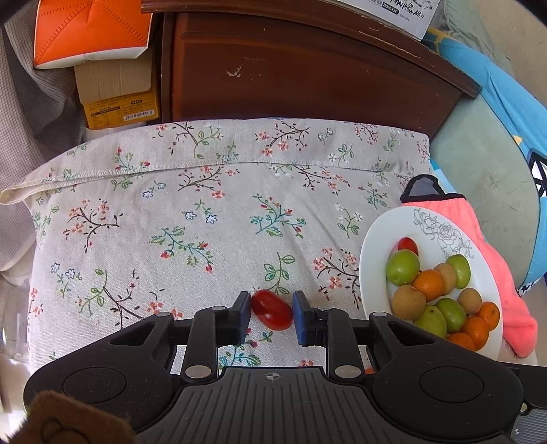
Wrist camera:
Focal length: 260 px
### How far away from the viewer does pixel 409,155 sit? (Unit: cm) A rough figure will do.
about 34 cm

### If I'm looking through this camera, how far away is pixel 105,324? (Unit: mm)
about 138 mm

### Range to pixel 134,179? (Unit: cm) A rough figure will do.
about 21 cm

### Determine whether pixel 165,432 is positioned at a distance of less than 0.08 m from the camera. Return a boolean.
true

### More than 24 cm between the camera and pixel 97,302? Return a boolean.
false

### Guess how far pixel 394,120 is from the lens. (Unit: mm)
about 323 mm

